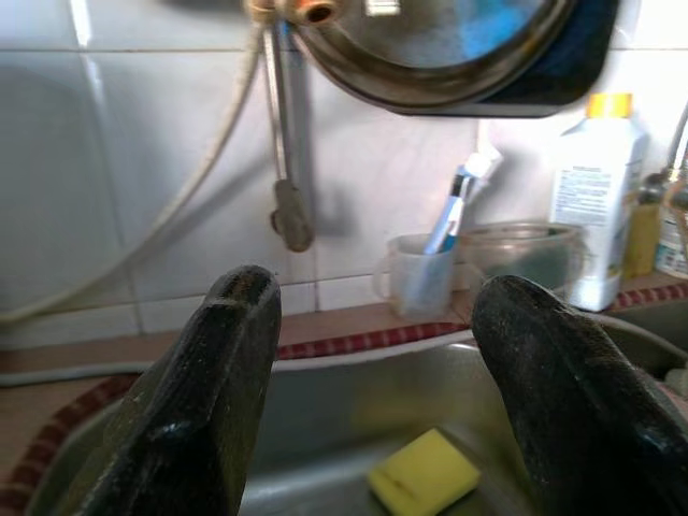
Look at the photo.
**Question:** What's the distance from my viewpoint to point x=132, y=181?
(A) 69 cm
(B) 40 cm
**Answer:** B

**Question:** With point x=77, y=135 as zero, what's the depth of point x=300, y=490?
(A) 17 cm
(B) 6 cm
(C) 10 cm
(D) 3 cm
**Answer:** B

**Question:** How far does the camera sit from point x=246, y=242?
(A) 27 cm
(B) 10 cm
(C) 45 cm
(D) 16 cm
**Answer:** C

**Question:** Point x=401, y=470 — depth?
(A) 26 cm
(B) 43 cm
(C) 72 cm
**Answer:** B

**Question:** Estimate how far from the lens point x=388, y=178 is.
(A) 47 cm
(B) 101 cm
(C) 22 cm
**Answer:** A

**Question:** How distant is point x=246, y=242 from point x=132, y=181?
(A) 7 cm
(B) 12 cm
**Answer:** B

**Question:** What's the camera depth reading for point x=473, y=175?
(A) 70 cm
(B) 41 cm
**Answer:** B

